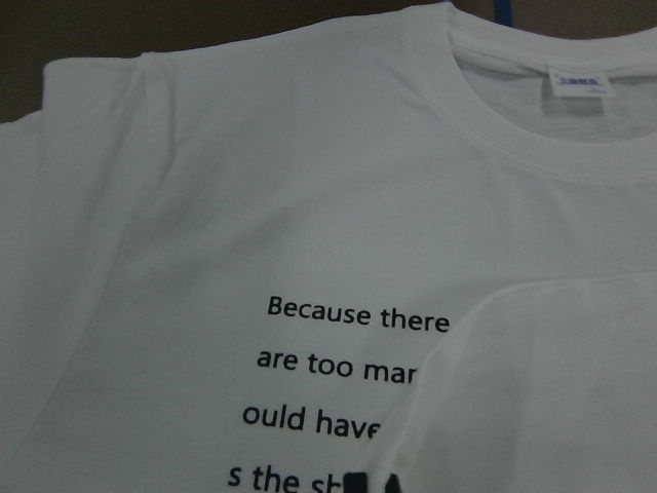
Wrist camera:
Q: Quick one: depth of the spot at (x=209, y=379)?
A: The depth is 19.7 cm.
Q: Is it the case that the spot at (x=554, y=113) lies farther from the camera than the spot at (x=327, y=347)? (Y/N)
A: Y
Q: What is the depth value of the spot at (x=118, y=217)?
A: Around 23.4 cm.
Q: The spot at (x=441, y=355) is how far from the camera?
A: Looks like 19.5 cm.
Q: The spot at (x=58, y=289) vs the spot at (x=17, y=124): is the first one nearer the camera? (Y/N)
A: Y
Q: If I drew a straight line from the spot at (x=554, y=113) to the spot at (x=58, y=289), how long would it be?
A: Roughly 26.2 cm in a straight line.
